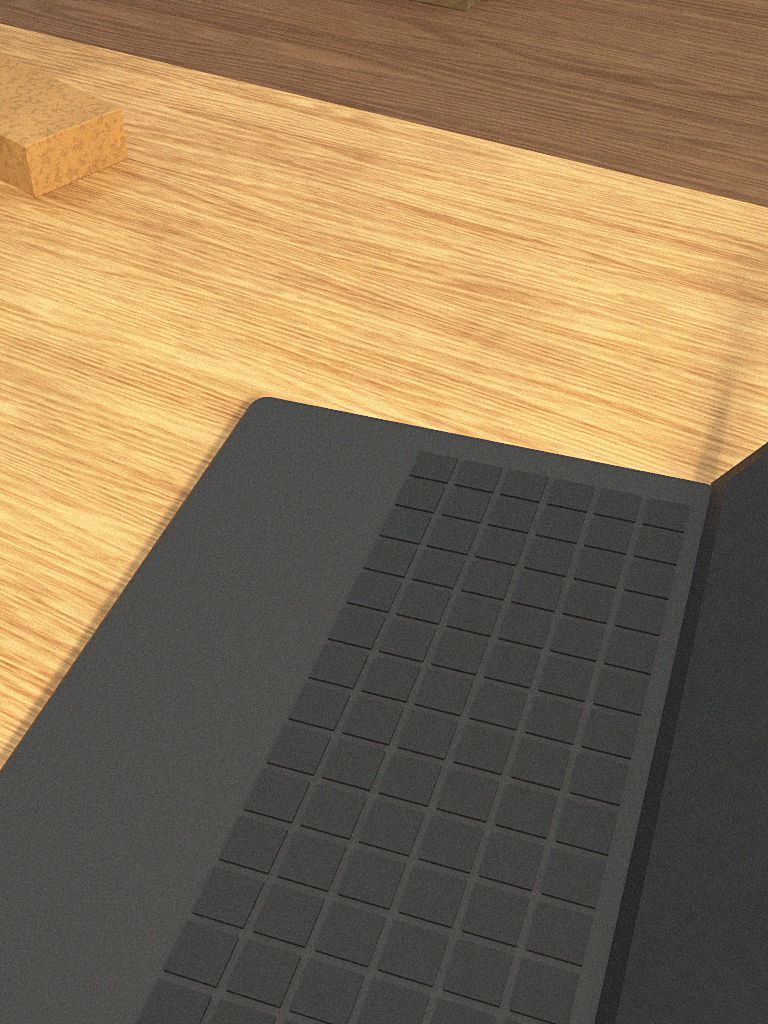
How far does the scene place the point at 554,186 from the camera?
0.735 meters

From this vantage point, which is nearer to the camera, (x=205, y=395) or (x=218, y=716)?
(x=218, y=716)

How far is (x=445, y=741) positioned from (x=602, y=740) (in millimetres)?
51

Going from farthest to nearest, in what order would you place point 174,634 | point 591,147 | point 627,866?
point 591,147 → point 174,634 → point 627,866

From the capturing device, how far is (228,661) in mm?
449

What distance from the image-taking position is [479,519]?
1.648ft

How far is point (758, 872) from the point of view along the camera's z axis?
0.331 m

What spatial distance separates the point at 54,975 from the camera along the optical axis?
36.1cm

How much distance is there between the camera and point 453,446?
1.766ft

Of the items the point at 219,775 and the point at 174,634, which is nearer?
the point at 219,775

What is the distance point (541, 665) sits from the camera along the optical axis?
447 millimetres

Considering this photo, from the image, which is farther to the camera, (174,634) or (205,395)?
(205,395)

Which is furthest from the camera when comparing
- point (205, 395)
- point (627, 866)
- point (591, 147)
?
point (591, 147)

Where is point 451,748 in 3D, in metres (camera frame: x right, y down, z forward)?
(0.022, 0.077, 0.420)

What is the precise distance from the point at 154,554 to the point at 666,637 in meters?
0.192

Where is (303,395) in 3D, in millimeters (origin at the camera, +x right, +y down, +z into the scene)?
(-37, -53, 586)

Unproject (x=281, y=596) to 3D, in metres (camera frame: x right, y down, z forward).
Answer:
(-0.038, 0.031, 0.473)

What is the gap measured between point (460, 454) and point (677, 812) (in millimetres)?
197

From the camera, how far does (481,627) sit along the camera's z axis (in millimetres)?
459

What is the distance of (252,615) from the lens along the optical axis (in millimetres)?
465

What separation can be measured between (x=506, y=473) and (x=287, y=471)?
0.089m

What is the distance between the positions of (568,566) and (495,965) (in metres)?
0.166

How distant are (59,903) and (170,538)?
158 mm
